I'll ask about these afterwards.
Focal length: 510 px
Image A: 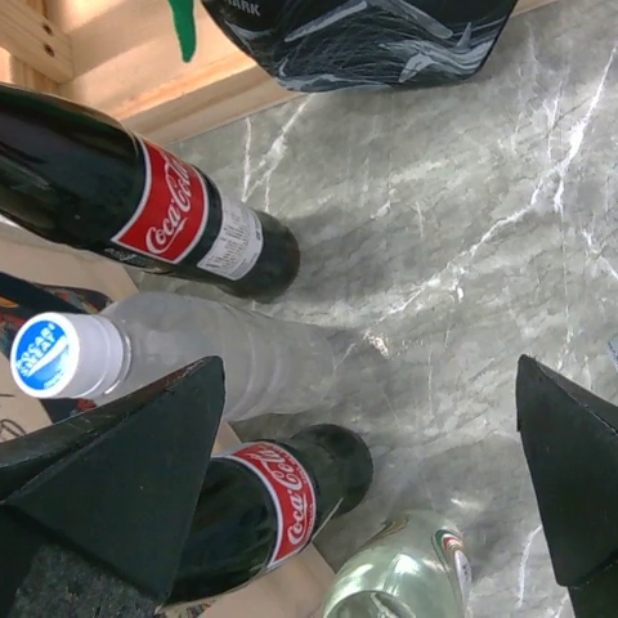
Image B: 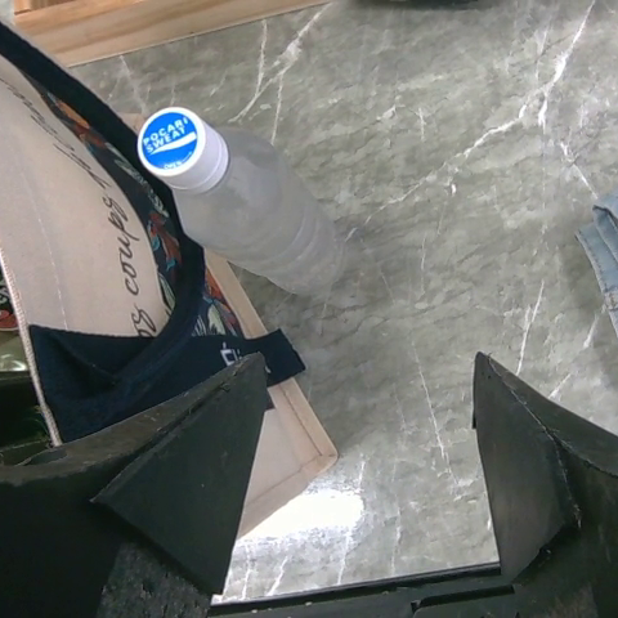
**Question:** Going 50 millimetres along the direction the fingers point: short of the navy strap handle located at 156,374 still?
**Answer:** No.

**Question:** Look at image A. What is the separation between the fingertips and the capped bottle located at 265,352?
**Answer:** 132 millimetres.

